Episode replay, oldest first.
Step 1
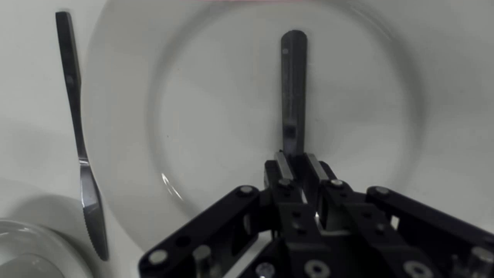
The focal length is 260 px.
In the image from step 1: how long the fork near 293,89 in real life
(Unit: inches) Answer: 3.1 inches
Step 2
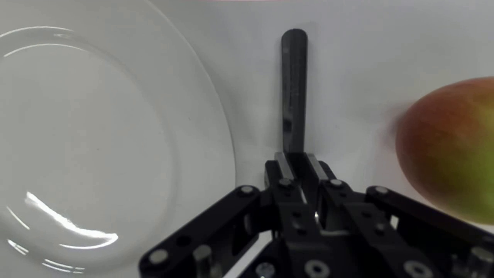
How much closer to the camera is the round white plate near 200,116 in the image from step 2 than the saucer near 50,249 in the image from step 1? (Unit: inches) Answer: 2.4 inches
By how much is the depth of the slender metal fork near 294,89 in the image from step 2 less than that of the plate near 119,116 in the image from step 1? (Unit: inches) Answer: 1.3 inches
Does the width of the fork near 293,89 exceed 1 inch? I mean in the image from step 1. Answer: no
